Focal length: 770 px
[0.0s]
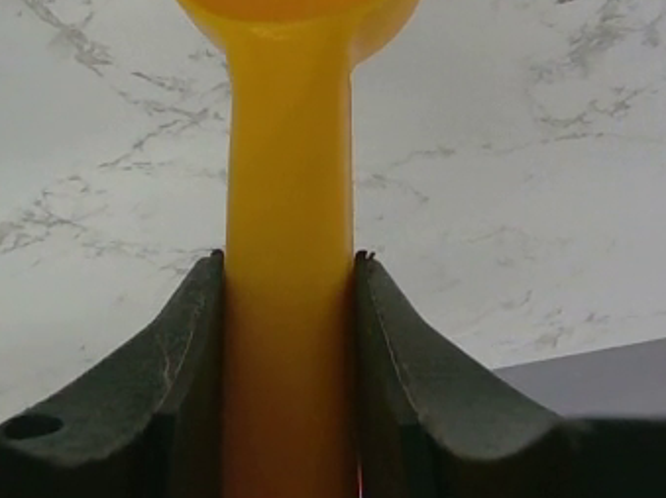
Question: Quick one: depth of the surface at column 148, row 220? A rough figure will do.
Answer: about 0.37 metres

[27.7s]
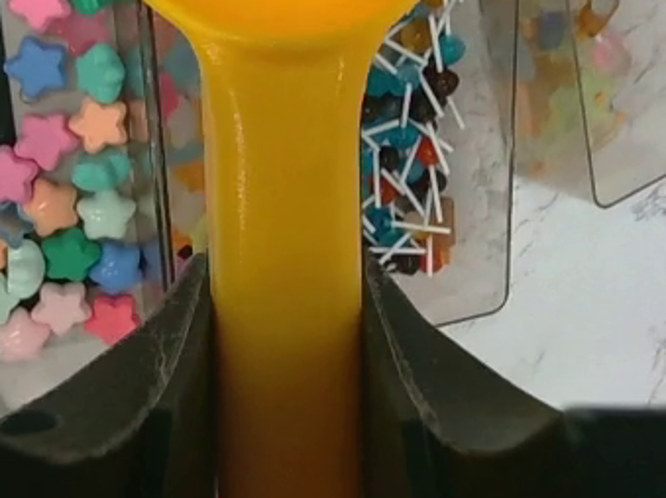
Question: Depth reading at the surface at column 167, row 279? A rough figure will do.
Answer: about 0.33 metres

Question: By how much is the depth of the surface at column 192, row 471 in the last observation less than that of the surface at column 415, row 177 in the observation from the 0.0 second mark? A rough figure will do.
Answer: 0.29 metres

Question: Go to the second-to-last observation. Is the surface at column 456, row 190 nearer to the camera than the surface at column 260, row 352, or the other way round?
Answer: the surface at column 260, row 352

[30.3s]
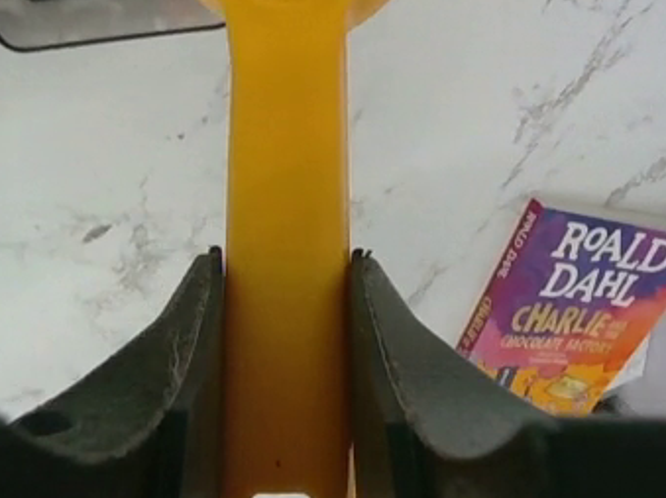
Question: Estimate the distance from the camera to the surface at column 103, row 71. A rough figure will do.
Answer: about 0.29 metres

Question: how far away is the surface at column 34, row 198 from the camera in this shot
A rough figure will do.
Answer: about 0.31 metres

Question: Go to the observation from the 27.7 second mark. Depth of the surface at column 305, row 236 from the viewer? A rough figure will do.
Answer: about 0.11 metres

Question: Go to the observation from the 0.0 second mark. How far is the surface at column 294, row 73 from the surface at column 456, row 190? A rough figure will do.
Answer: about 0.27 metres

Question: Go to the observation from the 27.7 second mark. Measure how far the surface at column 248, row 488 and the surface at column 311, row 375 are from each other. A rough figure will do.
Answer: about 0.02 metres

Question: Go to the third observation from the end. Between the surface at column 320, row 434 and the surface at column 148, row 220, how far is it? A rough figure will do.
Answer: about 0.26 metres

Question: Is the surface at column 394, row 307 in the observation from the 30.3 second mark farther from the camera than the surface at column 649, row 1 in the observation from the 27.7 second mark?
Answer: nope

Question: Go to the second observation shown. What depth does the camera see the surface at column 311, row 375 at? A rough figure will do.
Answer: about 0.11 metres

